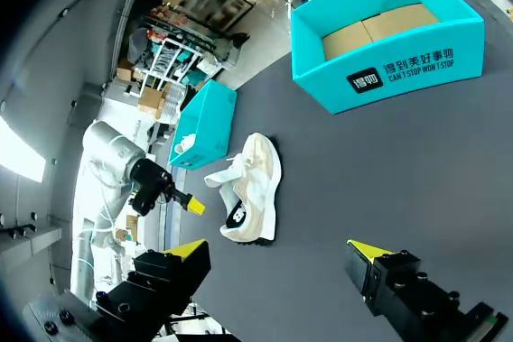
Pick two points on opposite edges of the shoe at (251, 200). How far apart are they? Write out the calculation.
Actual size: about 20.6 cm
Opposite edges: (237, 155), (263, 237)
Apparent size = sqrt((263 - 237)^2 + (237 - 155)^2) = 86 px
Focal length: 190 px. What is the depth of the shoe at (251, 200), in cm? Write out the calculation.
Distance from the camera = focal length * actual size / apparent size = 190 * 20.6 / 86 = 45.5 cm
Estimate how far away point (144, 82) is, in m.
3.244
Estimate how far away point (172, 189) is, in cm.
36.6
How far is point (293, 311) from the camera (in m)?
0.353
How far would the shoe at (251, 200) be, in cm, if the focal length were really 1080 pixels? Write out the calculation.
Distance from the camera = focal length * actual size / apparent size = 1080 * 20.6 / 86 = 258.7 cm
